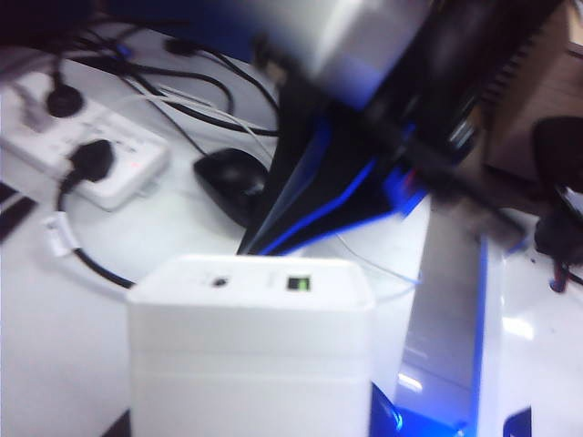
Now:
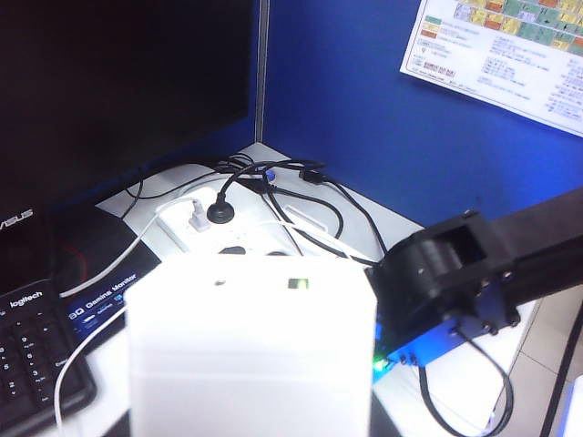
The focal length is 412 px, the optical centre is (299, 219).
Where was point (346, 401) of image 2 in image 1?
moved
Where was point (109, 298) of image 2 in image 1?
out of view
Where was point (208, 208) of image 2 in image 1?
[43, 98]
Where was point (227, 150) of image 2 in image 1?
[58, 26]
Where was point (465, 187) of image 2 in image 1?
hidden
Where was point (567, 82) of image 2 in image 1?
out of view
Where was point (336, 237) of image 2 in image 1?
[228, 113]
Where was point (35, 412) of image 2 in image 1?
out of view
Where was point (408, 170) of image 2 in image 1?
hidden
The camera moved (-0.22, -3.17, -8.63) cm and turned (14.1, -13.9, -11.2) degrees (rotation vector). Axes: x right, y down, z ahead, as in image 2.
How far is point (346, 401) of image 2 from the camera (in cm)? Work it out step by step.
In image 1: it moved, so can't triangulate
Estimated depth: about 8.3 cm
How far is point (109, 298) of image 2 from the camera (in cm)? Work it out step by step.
In image 1: out of view, so can't triangulate
Estimated depth: about 48.3 cm
